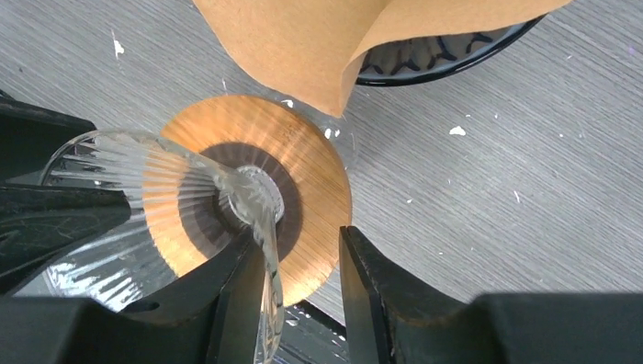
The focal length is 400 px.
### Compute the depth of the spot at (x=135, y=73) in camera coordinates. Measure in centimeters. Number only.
32.8

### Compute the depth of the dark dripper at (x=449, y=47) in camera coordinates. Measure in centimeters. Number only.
10.0

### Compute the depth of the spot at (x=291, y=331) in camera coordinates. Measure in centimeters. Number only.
36.6

